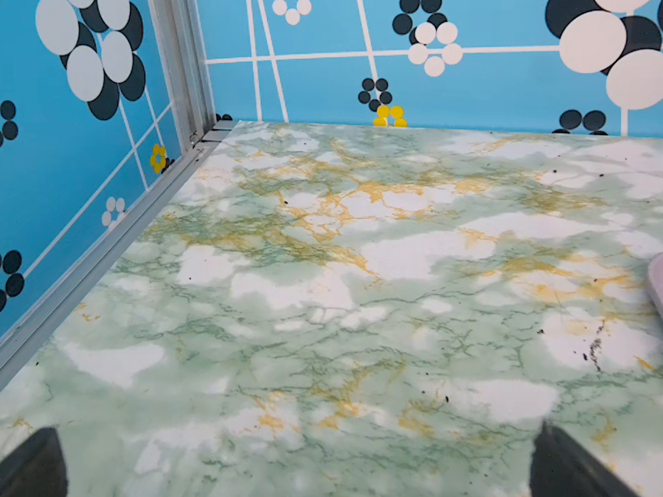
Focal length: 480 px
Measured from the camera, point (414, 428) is 0.251 m away.
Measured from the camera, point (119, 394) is 0.269 m away.
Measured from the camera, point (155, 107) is 0.496 m away.
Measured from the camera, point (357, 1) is 0.474 m away.
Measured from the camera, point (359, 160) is 0.457 m away.
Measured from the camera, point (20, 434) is 0.249 m away.
